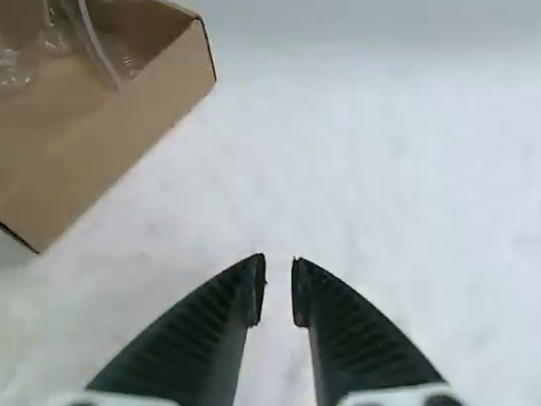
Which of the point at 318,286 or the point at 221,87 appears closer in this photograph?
the point at 318,286

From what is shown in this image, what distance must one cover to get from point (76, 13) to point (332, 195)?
0.23 meters

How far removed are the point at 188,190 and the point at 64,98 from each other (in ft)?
0.39

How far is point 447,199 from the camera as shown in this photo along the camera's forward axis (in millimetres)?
246

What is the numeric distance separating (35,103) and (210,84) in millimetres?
120

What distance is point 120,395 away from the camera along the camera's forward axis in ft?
0.26

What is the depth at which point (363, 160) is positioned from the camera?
265mm

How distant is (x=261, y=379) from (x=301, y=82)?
0.20 meters

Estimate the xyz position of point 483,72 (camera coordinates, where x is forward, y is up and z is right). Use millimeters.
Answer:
(296, 89, 145)

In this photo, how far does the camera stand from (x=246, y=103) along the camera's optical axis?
29.9cm

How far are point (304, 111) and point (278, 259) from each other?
4.18 inches

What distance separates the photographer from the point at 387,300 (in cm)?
21.8

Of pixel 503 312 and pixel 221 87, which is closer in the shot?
pixel 503 312

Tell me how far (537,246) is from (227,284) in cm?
18.7

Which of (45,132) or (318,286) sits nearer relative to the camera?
(318,286)

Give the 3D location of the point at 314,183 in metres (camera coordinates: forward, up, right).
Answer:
(0.260, 0.012, 0.026)

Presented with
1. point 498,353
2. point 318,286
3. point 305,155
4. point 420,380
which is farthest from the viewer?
point 305,155

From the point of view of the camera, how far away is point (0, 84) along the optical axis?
1.034 ft

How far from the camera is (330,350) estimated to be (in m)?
0.10

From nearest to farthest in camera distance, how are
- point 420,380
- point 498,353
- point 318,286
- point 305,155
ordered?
point 420,380 < point 318,286 < point 498,353 < point 305,155

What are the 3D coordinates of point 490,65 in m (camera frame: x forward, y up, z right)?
(0.299, 0.095, 0.151)

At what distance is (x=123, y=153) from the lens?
26.5 cm

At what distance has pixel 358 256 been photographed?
0.23 m
